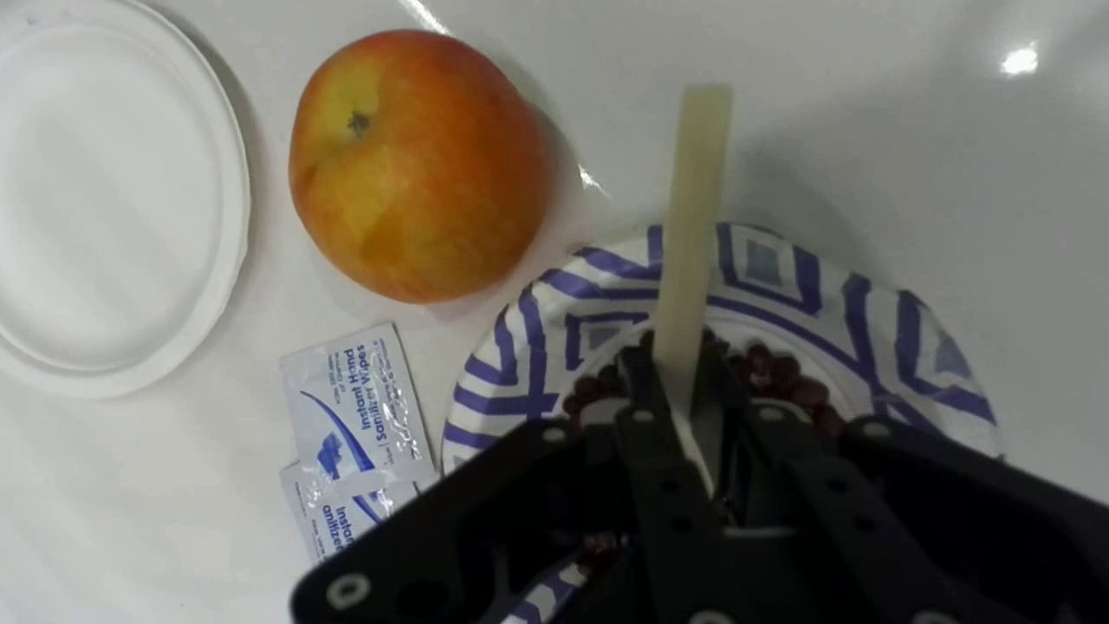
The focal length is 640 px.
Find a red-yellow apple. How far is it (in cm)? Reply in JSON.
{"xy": [421, 167], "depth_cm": 15.6}
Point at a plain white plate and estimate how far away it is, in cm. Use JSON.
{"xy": [125, 183], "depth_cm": 24.6}
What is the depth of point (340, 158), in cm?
16.1
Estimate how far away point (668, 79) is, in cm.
20.2
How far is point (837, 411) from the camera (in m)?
0.190
